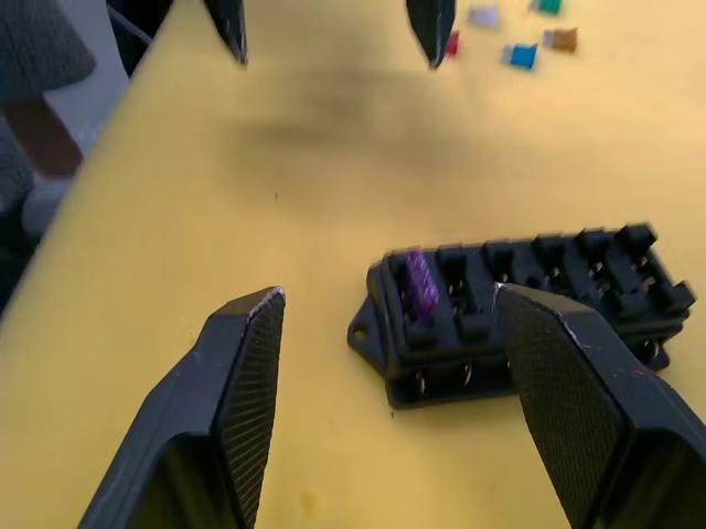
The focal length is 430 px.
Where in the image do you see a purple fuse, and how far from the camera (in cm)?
(420, 284), 13.7 cm

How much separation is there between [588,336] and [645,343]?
10.2cm

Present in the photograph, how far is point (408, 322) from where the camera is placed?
0.436ft

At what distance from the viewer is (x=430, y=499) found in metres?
0.121

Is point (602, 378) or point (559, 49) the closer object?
point (602, 378)

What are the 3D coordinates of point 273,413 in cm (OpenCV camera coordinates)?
(-1.8, 3.3, 9.1)

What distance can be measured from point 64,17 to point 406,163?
2.310 feet

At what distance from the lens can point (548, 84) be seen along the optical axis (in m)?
0.242

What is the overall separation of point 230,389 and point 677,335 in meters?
0.167

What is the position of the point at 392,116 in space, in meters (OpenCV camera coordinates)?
(0.018, -0.071, 0.220)

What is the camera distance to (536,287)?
0.478ft

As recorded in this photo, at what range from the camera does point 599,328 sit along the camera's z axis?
7.3 cm

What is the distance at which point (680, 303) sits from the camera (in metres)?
0.138

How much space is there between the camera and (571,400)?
71 mm

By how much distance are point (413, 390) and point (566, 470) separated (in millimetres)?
67

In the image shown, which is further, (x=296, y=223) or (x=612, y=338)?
(x=296, y=223)

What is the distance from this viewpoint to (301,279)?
164 mm

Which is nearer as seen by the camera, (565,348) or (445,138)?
(565,348)
